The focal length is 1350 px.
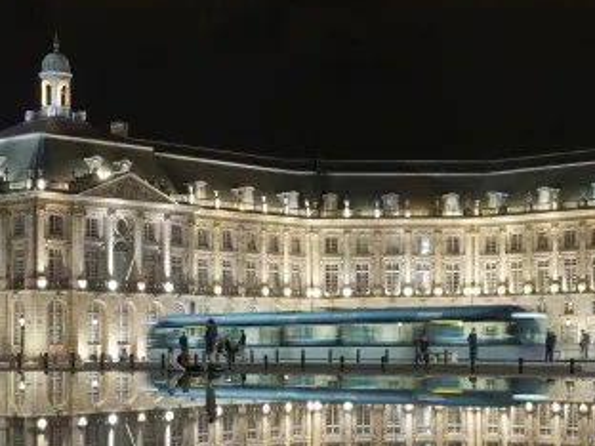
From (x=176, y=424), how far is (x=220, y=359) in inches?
1861

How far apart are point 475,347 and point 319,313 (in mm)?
15574

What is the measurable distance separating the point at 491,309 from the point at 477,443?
152ft

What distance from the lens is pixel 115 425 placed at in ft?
104

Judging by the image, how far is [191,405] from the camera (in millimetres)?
38390

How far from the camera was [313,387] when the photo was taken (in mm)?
49818

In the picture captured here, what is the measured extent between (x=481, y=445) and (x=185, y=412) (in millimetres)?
11688

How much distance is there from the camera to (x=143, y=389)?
4988 centimetres

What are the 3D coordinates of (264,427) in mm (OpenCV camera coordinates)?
(-741, 4553, 29804)

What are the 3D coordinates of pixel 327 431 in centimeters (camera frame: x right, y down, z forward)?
(64, 452, 2897)

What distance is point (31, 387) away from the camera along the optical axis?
179 ft

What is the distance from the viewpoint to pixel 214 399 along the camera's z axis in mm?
39927

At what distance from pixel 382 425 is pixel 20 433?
8.12m

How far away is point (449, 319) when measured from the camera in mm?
73257

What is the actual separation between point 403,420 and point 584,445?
699 cm

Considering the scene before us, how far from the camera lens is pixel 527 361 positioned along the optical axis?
2728 inches

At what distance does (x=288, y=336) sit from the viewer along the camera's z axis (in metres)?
79.0

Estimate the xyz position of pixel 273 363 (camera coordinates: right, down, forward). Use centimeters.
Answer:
(-139, 819, 7854)
